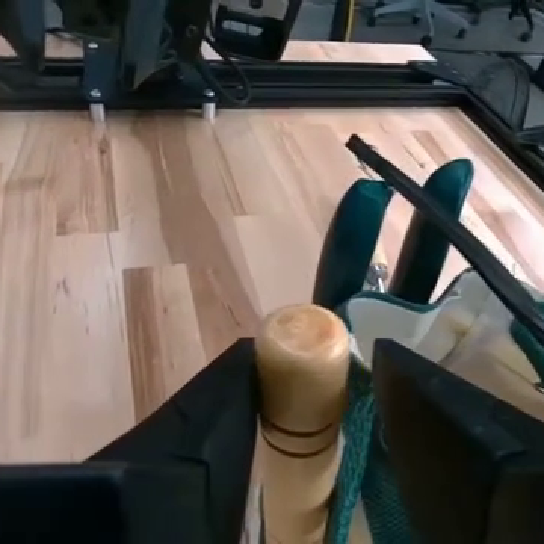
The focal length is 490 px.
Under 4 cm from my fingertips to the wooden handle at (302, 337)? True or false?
True.

